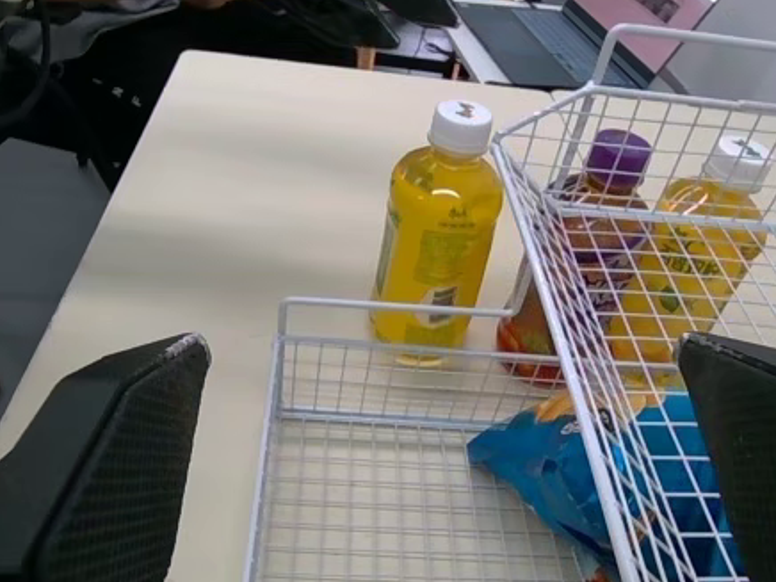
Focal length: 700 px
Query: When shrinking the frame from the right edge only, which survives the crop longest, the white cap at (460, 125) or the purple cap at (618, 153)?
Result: the white cap
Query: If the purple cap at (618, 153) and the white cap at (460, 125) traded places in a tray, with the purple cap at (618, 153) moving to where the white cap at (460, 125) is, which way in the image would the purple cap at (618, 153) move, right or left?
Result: left
